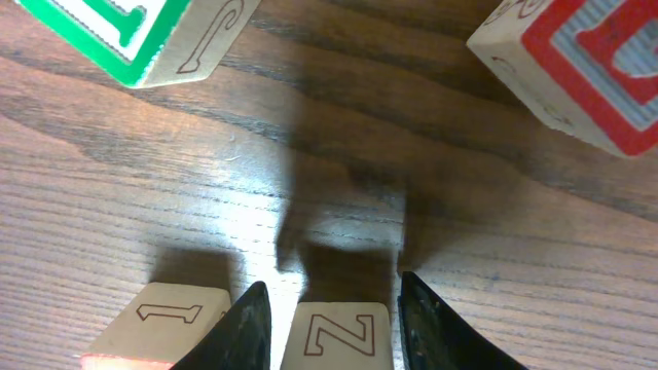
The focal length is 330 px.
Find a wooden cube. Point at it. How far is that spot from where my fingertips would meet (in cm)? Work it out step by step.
Where the fingertips would meet: at (324, 305), depth ≈ 9.5 cm
Wooden cube: at (339, 339), depth ≈ 9.1 cm
Forward = object depth - fingertip depth = 9.1 - 9.5 = -0.4 cm
Right of the fingertips ≈ 0.4 cm
Down from the fingertips ≈ 0.8 cm
Distance = sqrt(forward^2 + right^2 + down^2) = sqrt((-0.4)^2 + 0.4^2 + 0.8^2) = 1.0 cm
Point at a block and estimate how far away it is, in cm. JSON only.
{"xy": [568, 49], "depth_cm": 5.1}
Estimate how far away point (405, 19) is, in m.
0.079
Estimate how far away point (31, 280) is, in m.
0.118
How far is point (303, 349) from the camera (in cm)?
8.8
